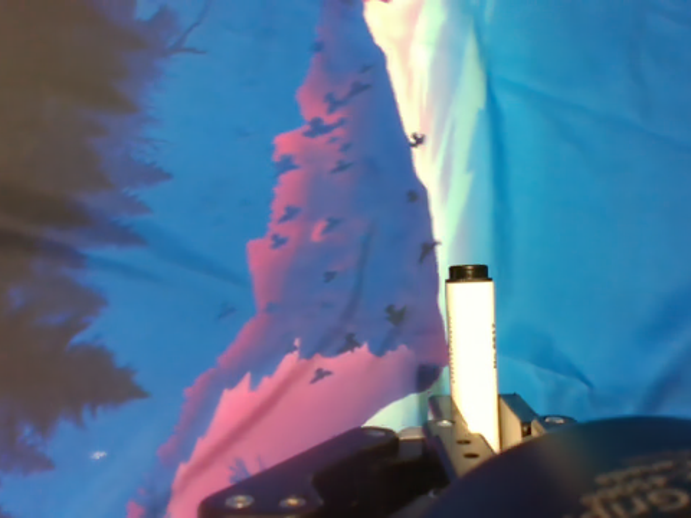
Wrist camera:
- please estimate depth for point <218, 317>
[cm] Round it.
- Looks like 39cm.
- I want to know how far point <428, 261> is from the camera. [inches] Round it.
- Maybe 17in.
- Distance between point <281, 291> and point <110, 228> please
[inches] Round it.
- I get 4in.
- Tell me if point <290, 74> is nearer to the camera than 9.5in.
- No.
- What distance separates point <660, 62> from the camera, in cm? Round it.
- The camera is 52cm from point <660, 62>.
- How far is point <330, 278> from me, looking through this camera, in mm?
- It's about 411mm away.
